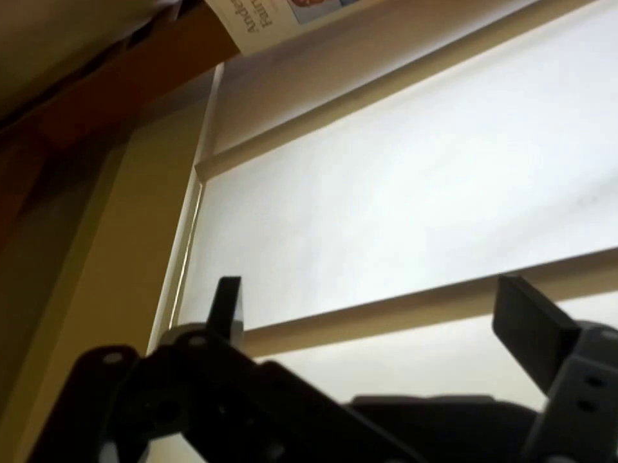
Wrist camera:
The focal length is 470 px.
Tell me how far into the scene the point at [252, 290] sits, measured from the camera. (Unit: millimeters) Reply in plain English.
The point at [252, 290] lies at roughly 405 millimeters from the camera.
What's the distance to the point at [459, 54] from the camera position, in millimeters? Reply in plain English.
The depth of the point at [459, 54] is 430 millimeters.
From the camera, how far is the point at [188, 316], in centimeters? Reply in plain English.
From the lens, the point at [188, 316] is about 44.7 centimeters away.
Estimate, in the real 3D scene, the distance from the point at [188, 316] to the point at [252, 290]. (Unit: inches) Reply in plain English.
A straight line from the point at [188, 316] to the point at [252, 290] would be 3.3 inches long.
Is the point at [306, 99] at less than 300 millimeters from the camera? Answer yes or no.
no
